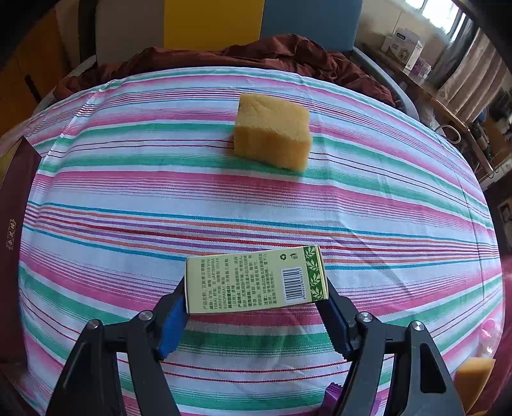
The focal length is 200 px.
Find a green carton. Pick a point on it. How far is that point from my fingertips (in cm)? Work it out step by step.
Where the fingertips would meet: at (256, 277), depth ≈ 12.9 cm
Green carton: at (256, 282), depth ≈ 9.2 cm
Ahead = object depth − fingertip depth = 9.2 − 12.9 = -3.7 cm
Right of the fingertips ≈ 0.0 cm
Down from the fingertips ≈ -0.8 cm
Straight-line distance = √(ahead² + right² + down²) = √((-3.7)² + 0.0² + (-0.8)²) = 3.8 cm
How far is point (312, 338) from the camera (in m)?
0.109
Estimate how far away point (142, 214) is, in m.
0.128
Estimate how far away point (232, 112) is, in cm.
18.2
